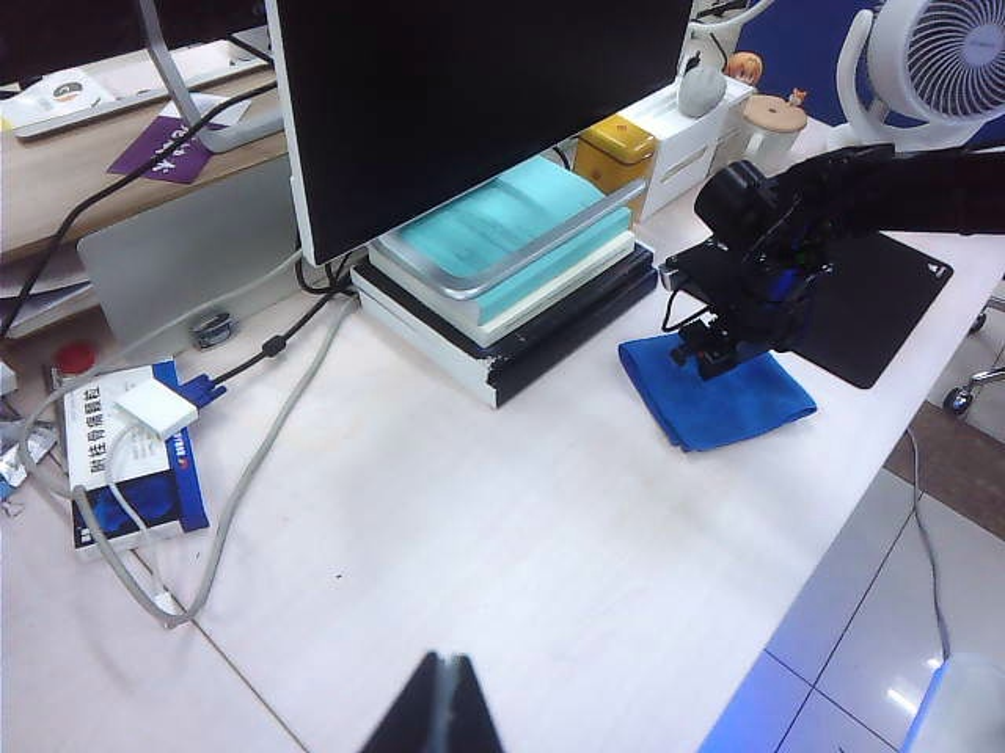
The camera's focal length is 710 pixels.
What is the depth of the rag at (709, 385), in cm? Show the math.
True size ≈ 16.1 cm
Edges: (644, 402), (783, 367)
Size in the image = √((783 - 644)² + (402 - 367)²) = 143 px
Distance = focal length × true size / size in the image = 710 × 16.1 / 143 = 79.9 cm
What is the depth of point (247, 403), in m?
0.704
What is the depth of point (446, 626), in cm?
56.7
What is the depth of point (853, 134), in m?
1.121
